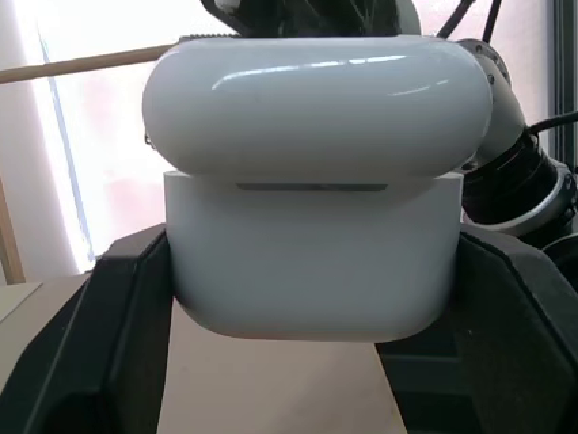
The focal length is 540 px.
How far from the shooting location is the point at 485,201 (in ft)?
1.062

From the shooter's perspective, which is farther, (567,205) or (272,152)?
(567,205)

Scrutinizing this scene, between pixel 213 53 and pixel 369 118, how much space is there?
2.4 centimetres

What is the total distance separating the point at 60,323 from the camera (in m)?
0.067

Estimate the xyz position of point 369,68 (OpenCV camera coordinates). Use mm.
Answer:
(11, -20, 73)

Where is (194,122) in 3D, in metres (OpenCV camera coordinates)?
(-0.014, -0.013, 0.075)

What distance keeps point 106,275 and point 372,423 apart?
28.1 cm

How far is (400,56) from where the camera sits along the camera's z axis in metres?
0.074

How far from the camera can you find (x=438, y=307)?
0.299 ft

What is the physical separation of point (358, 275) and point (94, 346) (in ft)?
0.143

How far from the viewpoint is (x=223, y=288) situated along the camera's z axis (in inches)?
3.54

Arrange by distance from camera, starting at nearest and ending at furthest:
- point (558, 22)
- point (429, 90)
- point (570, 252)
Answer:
point (429, 90)
point (570, 252)
point (558, 22)

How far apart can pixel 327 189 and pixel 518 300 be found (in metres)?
0.032

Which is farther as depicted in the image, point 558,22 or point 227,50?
point 558,22

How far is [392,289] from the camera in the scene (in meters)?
0.088

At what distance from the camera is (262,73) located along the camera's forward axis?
74mm

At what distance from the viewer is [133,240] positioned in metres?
0.091

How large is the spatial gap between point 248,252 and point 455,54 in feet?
0.143

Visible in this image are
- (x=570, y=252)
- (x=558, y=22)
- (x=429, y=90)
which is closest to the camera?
(x=429, y=90)

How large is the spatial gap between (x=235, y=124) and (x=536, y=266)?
0.156 feet

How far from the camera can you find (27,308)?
63.9 centimetres

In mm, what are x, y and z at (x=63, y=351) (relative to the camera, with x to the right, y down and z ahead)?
(-28, 16, 63)

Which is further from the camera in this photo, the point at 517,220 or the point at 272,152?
the point at 517,220
